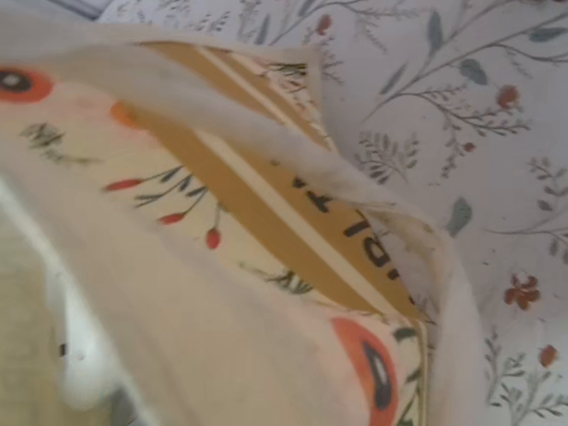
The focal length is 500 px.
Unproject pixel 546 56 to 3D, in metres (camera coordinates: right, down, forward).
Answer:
(0.132, -0.073, 0.235)

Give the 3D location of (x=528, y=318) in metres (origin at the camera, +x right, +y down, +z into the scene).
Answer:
(0.115, 0.046, 0.220)

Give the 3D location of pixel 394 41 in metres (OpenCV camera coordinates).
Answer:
(0.072, -0.103, 0.313)

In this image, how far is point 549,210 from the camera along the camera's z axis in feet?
0.726

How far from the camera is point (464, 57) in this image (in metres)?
0.271

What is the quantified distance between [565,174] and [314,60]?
0.203m

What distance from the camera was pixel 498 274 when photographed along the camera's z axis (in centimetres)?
23.5

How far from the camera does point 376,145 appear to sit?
1.016ft

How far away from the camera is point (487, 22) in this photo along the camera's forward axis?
0.264 m

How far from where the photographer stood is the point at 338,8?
0.360m

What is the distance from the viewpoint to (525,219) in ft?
0.751

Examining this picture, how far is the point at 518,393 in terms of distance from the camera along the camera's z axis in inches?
8.54

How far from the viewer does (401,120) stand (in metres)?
0.298
